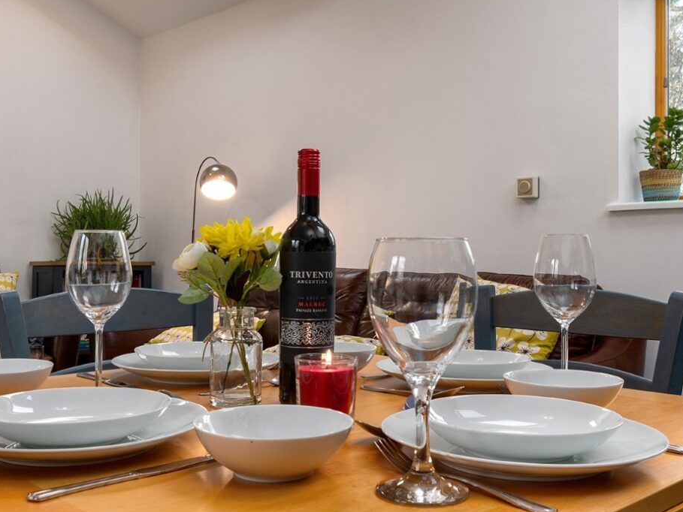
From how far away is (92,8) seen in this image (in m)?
5.09

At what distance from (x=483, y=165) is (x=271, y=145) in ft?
4.79

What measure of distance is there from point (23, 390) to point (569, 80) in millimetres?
2637

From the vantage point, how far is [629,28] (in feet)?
9.76

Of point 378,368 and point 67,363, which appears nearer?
point 378,368

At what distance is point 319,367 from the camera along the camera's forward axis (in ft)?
2.69

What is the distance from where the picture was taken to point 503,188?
3.31 metres

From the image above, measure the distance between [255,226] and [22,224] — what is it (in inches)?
58.4

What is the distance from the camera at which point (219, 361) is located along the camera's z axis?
3.05 ft

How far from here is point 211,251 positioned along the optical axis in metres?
0.89

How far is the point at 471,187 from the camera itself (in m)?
3.43

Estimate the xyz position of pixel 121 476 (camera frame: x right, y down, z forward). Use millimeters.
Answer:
(-194, 194, 653)

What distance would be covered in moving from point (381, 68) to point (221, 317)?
122 inches

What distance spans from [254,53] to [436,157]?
60.1 inches

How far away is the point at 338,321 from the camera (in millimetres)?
3437

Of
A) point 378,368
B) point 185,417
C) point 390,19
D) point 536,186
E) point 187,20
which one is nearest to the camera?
point 185,417

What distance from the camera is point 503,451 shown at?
648 mm

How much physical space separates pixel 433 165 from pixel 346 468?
9.79ft

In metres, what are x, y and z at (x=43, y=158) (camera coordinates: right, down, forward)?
(-1.94, -0.63, 4.79)

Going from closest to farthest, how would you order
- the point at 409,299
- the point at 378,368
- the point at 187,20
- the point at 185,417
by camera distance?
the point at 409,299
the point at 185,417
the point at 378,368
the point at 187,20

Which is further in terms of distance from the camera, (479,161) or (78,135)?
(78,135)

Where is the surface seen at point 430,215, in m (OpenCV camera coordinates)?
(0.43, -0.20, 3.59)
